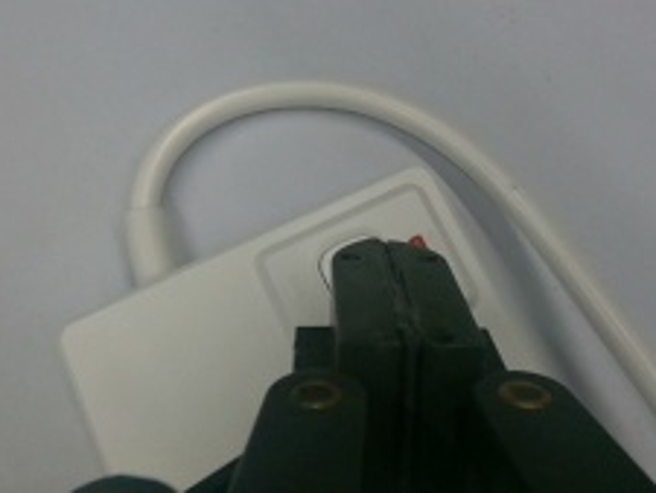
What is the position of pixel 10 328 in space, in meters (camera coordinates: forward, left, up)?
(0.149, 0.075, -0.019)

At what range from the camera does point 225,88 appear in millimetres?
164

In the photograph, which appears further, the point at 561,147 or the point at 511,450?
the point at 561,147

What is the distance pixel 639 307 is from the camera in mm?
151

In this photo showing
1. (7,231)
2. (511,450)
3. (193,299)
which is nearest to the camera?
(511,450)

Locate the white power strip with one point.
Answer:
(193, 363)

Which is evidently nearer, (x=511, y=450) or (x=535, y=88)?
(x=511, y=450)

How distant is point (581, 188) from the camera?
15.8cm

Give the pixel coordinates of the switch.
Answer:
(328, 255)

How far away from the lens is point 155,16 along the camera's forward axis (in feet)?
0.552

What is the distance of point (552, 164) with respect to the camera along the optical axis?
160 millimetres

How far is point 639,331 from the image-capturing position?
5.91 inches

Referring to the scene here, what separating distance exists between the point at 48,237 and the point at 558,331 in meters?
0.125

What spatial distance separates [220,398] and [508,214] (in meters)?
0.077

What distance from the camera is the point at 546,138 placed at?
0.161 metres

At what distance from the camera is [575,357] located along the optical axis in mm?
149

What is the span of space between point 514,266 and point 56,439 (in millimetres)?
115

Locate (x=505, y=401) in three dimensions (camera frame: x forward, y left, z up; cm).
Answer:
(7.0, -2.0, -1.7)

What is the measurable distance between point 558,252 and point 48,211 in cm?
12.1
